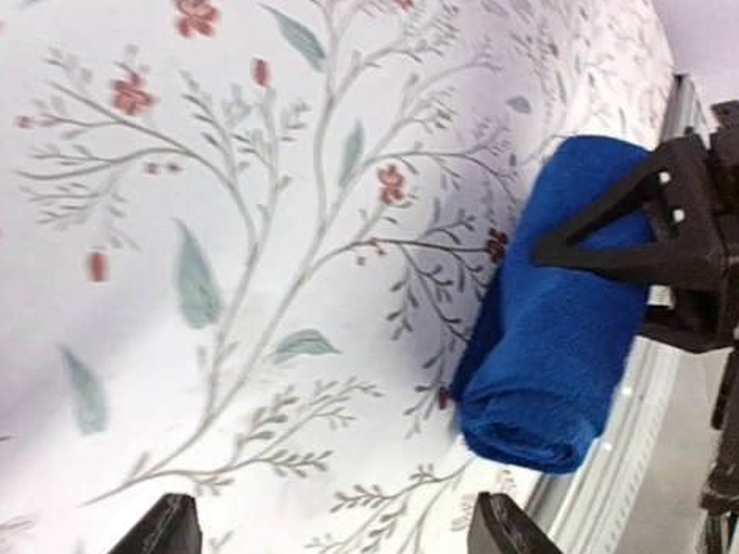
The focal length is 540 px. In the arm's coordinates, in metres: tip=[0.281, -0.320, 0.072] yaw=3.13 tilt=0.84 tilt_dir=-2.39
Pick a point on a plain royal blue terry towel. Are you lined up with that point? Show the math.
Plain royal blue terry towel: pixel (540, 372)
Spot straight below the gripper: (188, 441)
Error right in the image ≈ 0.104 m
Error up in the image ≈ 0.015 m
Image right, in the arm's axes = (cos(yaw), sin(yaw)) = (cos(3.13), sin(3.13)) = (-1.000, 0.012)
Image up, in the arm's axes = (-sin(yaw), cos(yaw)) = (-0.012, -1.000)
Move = error right × image right + error up × image up = 0.104 × (-1.000, 0.012) + 0.015 × (-0.012, -1.000) = (-0.104, -0.014) m
Goal = tip + move = (0.281, -0.320) + (-0.104, -0.014) = (0.177, -0.334) m
Distance to move = √((-0.104)² + (-0.014)²) = 0.105 m
Lined up (within 0.02 m)? 0.105 ≥ 0.02, so no
